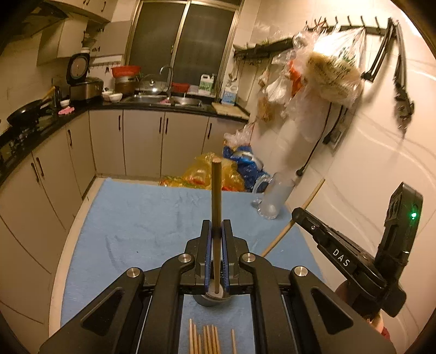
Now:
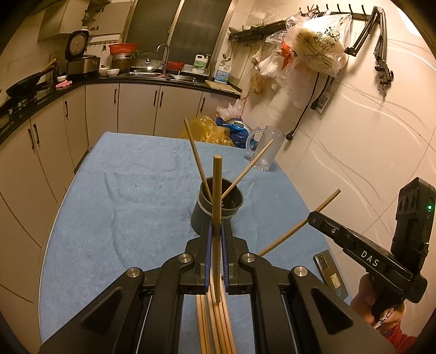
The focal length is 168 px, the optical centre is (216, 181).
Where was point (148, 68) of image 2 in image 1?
[153, 90]
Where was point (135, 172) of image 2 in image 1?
[136, 235]
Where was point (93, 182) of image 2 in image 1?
[95, 246]
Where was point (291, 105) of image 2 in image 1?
[301, 139]
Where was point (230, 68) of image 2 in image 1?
[237, 88]
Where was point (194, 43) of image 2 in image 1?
[199, 63]
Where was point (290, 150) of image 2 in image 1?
[300, 188]
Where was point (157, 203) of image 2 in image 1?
hidden
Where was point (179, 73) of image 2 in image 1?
[184, 95]
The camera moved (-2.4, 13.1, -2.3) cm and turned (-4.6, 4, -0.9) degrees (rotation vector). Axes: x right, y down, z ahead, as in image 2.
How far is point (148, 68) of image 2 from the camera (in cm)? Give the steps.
Same point in image 1: (153, 90)
Lens distortion: too large to triangulate
Depth by eye ≈ 142.3 cm
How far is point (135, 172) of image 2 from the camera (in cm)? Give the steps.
Same point in image 1: (136, 235)
Lens distortion: too large to triangulate
Depth by eye ≈ 40.2 cm
